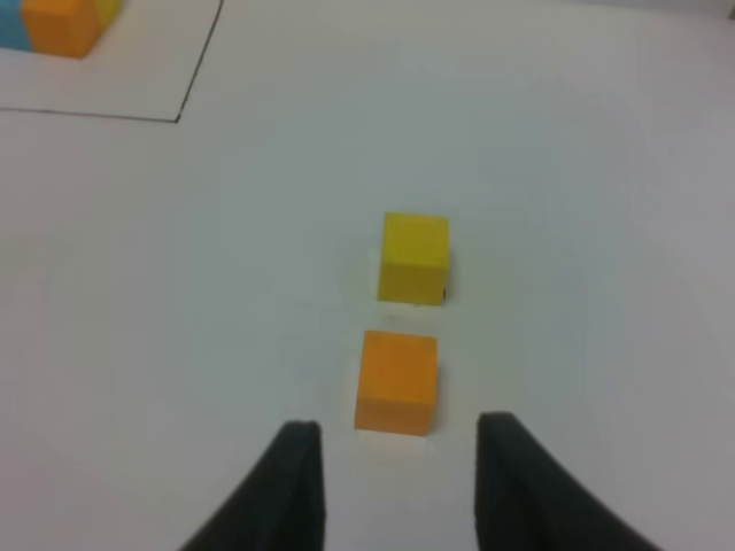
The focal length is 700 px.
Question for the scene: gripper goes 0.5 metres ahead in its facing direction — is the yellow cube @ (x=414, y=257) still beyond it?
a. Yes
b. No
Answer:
b
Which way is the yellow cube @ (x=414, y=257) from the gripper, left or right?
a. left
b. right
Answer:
b
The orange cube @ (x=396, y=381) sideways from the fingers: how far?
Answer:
0.017 metres to the right
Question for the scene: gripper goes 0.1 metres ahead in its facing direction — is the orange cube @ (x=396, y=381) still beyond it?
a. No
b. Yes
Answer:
b
